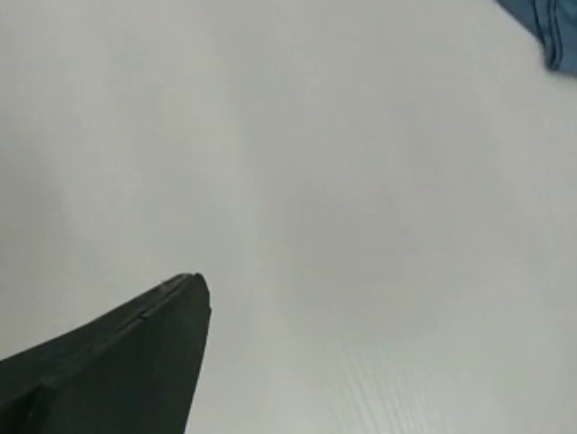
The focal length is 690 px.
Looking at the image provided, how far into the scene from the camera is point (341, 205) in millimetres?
508

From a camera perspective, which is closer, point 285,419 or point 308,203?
point 285,419

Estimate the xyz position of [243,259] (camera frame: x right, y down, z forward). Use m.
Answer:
(-0.029, 0.029, 0.478)

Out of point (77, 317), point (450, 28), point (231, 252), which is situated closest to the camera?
point (77, 317)

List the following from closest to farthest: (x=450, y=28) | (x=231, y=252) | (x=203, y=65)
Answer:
(x=231, y=252)
(x=203, y=65)
(x=450, y=28)

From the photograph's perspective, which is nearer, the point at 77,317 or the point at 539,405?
the point at 77,317

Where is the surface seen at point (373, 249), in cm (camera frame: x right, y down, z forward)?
(6.3, 2.4, 50.3)

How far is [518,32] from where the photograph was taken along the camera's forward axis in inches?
23.84

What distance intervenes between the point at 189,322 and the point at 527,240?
45.0cm

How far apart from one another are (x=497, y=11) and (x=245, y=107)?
265mm

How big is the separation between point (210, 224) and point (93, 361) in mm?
379

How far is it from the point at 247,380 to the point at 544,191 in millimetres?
293

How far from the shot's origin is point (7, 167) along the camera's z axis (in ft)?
1.510

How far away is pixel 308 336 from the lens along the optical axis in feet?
1.546

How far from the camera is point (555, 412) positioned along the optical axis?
498 mm

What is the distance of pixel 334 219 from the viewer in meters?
0.503

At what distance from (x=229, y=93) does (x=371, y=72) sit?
11.9 centimetres

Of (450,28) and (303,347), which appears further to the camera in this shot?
(450,28)

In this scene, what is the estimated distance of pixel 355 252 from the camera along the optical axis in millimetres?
499

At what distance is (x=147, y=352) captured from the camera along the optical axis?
4.75 inches

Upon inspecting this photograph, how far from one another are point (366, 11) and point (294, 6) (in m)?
0.062

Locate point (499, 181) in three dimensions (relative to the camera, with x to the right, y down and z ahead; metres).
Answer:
(0.175, -0.030, 0.549)

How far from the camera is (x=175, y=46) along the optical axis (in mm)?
514
